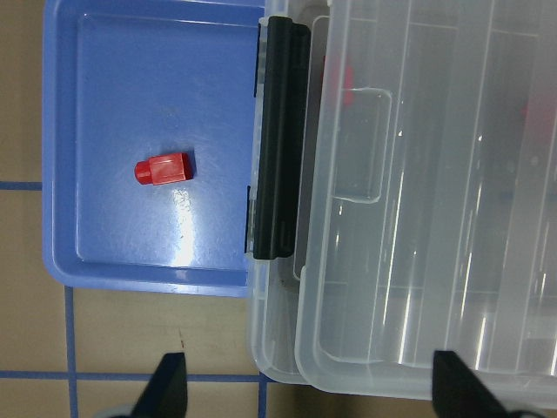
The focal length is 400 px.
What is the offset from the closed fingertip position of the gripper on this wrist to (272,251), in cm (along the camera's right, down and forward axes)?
(-1.9, -2.6, 14.7)

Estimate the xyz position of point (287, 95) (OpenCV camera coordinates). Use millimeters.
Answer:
(4, -85, 300)

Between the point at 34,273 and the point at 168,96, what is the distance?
26.8 cm

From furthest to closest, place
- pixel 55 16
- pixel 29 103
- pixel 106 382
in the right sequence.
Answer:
1. pixel 106 382
2. pixel 29 103
3. pixel 55 16

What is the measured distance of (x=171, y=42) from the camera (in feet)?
1.490

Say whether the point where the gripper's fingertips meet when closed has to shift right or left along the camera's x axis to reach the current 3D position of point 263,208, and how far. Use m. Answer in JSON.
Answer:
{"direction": "left", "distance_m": 0.026}

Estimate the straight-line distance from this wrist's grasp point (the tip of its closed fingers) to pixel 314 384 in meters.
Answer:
0.162

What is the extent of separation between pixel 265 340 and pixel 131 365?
267mm

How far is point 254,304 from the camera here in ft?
1.041

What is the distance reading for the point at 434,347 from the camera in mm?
336

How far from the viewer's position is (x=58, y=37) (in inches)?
17.03

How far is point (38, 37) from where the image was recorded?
0.451 meters

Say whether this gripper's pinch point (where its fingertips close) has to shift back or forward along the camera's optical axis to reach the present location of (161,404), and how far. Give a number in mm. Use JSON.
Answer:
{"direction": "back", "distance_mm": 46}

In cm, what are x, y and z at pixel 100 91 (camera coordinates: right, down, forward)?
(-20.8, -13.5, 46.0)

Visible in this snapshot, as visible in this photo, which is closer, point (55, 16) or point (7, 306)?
point (55, 16)

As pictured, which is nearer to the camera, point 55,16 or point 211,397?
point 55,16

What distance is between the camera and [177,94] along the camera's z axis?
46.1 centimetres

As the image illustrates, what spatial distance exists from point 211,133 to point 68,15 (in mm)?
198

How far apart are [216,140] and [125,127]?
10.5 centimetres

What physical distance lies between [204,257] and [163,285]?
57mm

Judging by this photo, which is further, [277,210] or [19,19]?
[19,19]

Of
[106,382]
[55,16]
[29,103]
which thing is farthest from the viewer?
[106,382]

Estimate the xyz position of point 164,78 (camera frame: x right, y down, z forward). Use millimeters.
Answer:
(-135, -148, 459)

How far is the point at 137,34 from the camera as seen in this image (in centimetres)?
45.2

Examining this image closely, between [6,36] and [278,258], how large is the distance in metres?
0.408

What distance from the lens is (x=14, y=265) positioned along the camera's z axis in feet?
1.582

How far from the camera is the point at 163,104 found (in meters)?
0.462
